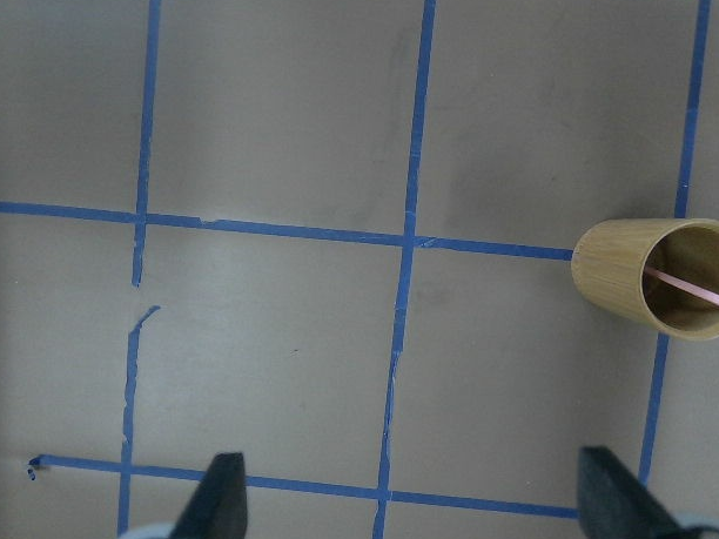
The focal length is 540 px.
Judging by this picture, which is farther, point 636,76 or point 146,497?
point 146,497

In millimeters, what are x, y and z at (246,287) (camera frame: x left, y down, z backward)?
(104, 16, -502)

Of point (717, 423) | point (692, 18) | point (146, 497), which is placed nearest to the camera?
point (692, 18)

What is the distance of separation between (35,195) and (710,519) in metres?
0.693

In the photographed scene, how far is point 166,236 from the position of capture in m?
0.502

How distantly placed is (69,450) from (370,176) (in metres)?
0.387

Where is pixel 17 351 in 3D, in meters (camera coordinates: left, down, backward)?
(0.324, 0.078, -0.521)

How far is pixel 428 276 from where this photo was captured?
1.611 ft

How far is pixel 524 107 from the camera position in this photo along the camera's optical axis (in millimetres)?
472

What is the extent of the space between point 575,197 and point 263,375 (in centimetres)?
32.5

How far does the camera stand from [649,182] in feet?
1.549

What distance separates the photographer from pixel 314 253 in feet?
1.624

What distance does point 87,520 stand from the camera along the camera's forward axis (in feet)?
1.747

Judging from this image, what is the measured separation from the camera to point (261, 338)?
1.659 ft

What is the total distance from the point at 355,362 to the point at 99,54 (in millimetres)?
362

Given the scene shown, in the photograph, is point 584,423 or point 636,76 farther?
point 584,423

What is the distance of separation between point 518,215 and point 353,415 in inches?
9.35

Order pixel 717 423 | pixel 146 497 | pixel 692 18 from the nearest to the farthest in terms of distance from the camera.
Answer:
pixel 692 18, pixel 717 423, pixel 146 497

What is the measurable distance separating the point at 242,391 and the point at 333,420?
89mm

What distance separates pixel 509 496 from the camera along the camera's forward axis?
50.6 centimetres

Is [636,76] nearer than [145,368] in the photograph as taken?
Yes

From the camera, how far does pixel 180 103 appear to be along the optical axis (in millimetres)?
489

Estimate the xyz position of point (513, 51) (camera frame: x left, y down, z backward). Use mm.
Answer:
(-135, -191, -468)
